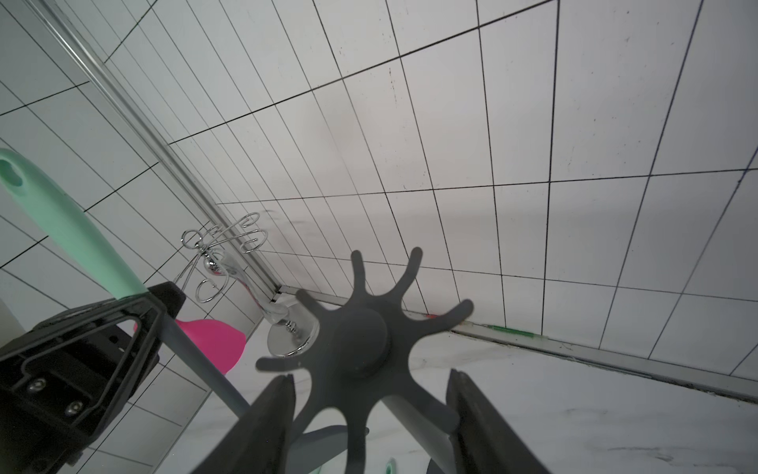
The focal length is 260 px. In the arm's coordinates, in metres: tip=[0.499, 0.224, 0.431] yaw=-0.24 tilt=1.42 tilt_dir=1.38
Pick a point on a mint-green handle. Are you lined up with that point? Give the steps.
Mint-green handle: at (85, 237)
Spot straight below the gripper: (381, 404)
Offset right in the image ≈ -0.147 m
Offset up in the image ≈ 0.071 m
Image right, in the arm's axes = (cos(yaw), sin(yaw)) = (cos(-0.24), sin(-0.24)) = (0.971, -0.238)
Image up, in the arm's axes = (-sin(yaw), cos(yaw)) = (0.238, 0.971)
Move = offset right × image right + offset up × image up = -0.147 × (0.971, -0.238) + 0.071 × (0.238, 0.971) = (-0.126, 0.104) m
Goal = tip + move = (0.499, 0.224) + (-0.126, 0.104) = (0.373, 0.328) m
Distance to move = √((-0.126)² + 0.104²) = 0.163 m
Lined up (within 0.02 m)? 0.163 ≥ 0.02, so no
